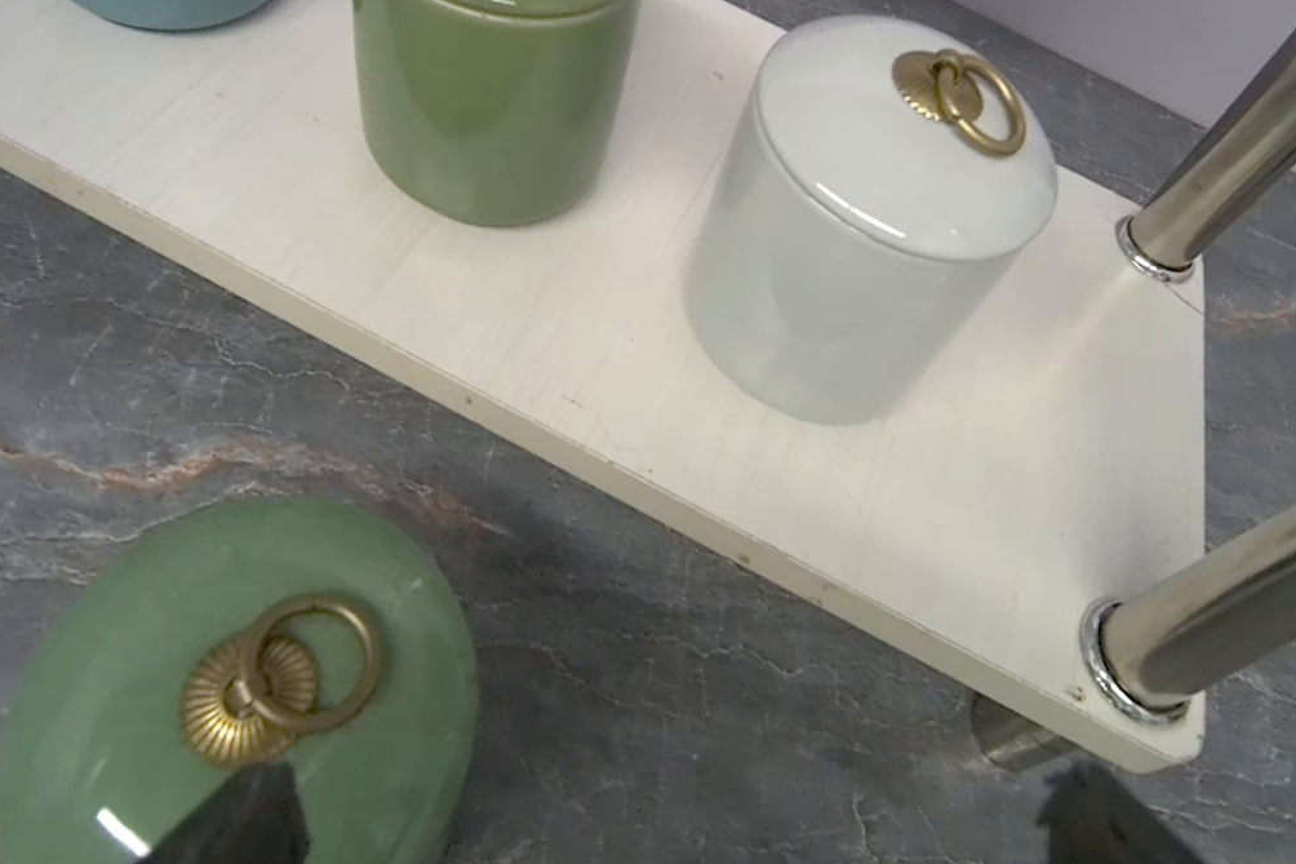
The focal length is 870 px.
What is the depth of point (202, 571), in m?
0.163
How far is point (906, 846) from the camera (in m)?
0.255
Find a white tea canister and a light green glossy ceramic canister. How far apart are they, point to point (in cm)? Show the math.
White tea canister: pixel (891, 178), depth ≈ 18.8 cm
Light green glossy ceramic canister: pixel (288, 588), depth ≈ 16.4 cm
Offset in the image plane ≈ 14.2 cm
Depth offset = 18.8 - 16.4 = 2.4 cm
Total distance = √(offset in the image plane² + depth offset²) = √(14.2² + 2.4²) = 14.4 cm
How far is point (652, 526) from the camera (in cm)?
29.1
